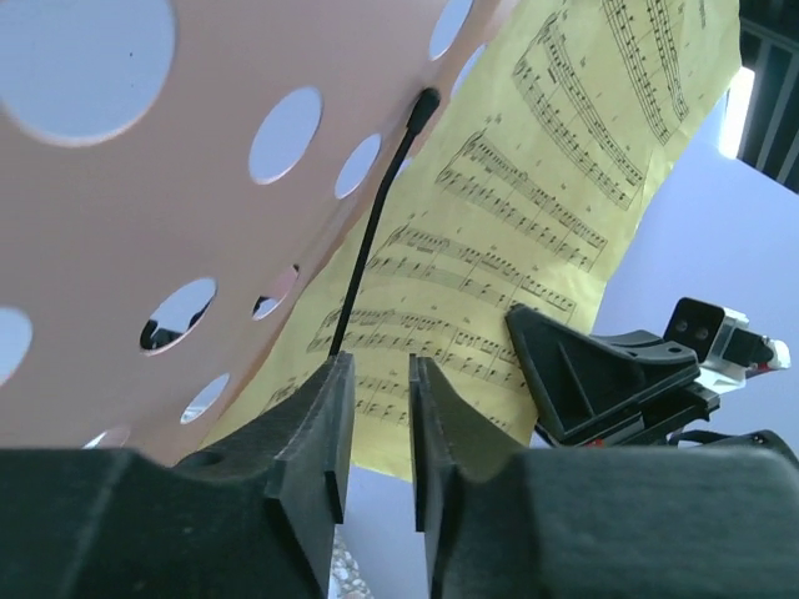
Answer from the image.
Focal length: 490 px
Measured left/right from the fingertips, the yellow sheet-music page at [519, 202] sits 63 millimeters to the right.
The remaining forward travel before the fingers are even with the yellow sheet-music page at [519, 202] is 107 millimeters.
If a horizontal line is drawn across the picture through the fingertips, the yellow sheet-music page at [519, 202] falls above it.
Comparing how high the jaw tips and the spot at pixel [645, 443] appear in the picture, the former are higher.
